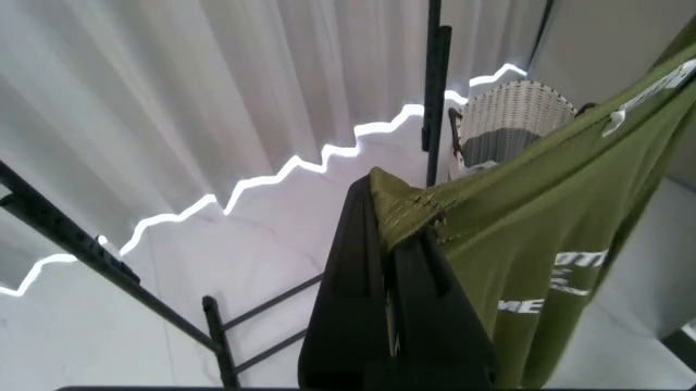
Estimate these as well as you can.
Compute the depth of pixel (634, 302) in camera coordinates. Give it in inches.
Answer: Roughly 39.5 inches
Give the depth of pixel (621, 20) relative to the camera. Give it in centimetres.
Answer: Roughly 123.0 centimetres
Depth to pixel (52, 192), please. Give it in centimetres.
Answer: Roughly 109.7 centimetres
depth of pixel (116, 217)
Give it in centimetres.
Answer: Roughly 128.4 centimetres
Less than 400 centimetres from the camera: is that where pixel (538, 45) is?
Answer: Yes
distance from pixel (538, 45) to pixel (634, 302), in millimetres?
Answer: Roughly 1110 millimetres
